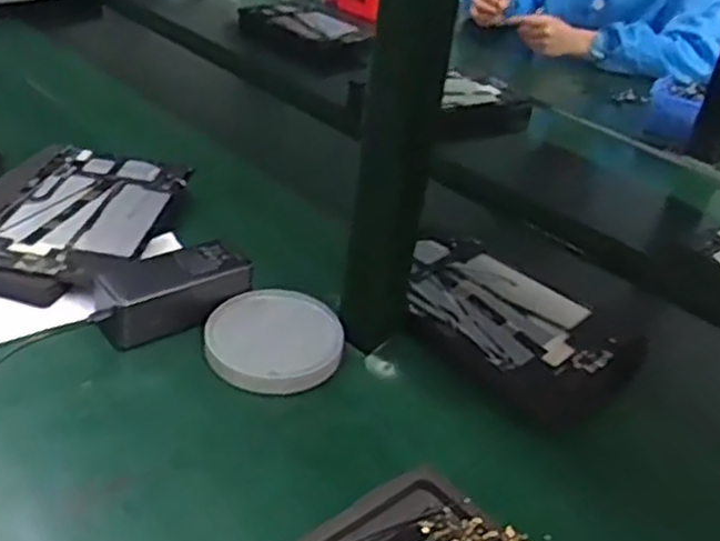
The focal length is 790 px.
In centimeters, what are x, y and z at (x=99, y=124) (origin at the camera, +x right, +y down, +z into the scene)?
(-33.7, -18.8, 100.8)

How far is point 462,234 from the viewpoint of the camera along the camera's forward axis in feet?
2.736

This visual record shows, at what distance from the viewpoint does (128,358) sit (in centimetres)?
64.3

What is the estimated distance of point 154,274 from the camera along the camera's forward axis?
26.21 inches

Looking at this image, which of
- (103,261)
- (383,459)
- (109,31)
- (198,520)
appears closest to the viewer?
(198,520)

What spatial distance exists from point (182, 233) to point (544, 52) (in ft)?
2.983

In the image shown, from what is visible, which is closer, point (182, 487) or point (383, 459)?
point (182, 487)

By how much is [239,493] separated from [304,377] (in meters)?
0.117

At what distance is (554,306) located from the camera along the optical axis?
74.4 centimetres

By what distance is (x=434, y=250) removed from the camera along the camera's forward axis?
0.802 m

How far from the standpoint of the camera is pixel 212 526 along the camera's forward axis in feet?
1.714

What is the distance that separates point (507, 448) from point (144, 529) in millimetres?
280

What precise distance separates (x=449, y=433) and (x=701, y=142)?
686 millimetres

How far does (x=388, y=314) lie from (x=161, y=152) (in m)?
0.416

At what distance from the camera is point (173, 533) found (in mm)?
515

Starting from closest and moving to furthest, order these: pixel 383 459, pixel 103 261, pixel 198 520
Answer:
pixel 198 520, pixel 383 459, pixel 103 261

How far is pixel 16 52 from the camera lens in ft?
3.700

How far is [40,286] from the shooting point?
26.44 inches

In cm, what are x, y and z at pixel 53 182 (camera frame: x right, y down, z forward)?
(-31.6, -9.0, 80.6)

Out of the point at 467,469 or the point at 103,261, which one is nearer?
the point at 467,469

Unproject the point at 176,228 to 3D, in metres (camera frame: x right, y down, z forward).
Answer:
(-0.185, -0.043, 0.795)

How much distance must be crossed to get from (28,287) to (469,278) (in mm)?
404

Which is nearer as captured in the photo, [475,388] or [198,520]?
[198,520]
